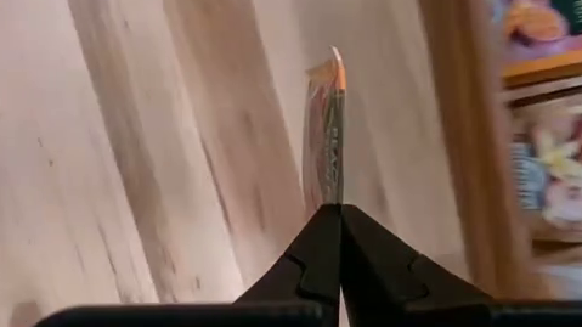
- Work out how far pixel column 258, row 62 is from pixel column 156, row 130. [centimetres]
- 6.4 cm
- How far away from the viewer does pixel column 91, row 97 sit, in centimetres?
- 20.4 cm
- camera to pixel column 475, row 135 distance pls
[centimetres]
- 19.3 cm
- Estimate how far from the lens pixel column 235, row 271 is. [centimetres]
- 21.6 cm
- I want to know how far pixel column 156, row 130 is from the camera. [centimetres]
- 20.8 cm
- please estimate depth for pixel column 258, row 62
[centimetres]
- 21.0 cm
